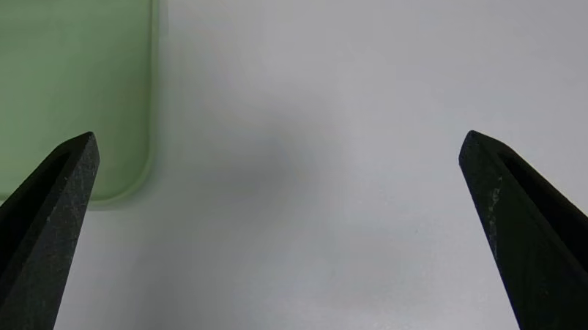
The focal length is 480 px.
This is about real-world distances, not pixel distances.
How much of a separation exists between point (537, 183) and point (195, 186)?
0.706ft

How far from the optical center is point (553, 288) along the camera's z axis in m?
0.084

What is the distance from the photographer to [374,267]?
0.280 metres

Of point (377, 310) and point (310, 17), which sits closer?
point (377, 310)

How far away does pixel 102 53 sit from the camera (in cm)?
29.3

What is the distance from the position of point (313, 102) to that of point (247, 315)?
13.3 centimetres

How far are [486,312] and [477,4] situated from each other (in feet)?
0.593

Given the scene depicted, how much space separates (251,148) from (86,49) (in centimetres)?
12.5

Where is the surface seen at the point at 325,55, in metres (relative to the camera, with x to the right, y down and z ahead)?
(0.018, -0.067, 0.296)

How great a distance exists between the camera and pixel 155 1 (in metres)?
0.296

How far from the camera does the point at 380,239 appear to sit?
282mm

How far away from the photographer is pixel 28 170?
282mm

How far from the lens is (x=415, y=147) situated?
28.9 cm

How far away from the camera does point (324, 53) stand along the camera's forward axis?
11.65 inches

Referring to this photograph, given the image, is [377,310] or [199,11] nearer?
[377,310]

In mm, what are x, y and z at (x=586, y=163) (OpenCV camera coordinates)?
(164, -1, 289)

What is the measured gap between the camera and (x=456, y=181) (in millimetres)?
287

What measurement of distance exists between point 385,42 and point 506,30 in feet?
0.232

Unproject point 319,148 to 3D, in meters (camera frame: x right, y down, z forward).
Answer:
(0.014, -0.010, 0.288)

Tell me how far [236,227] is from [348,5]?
0.501 feet
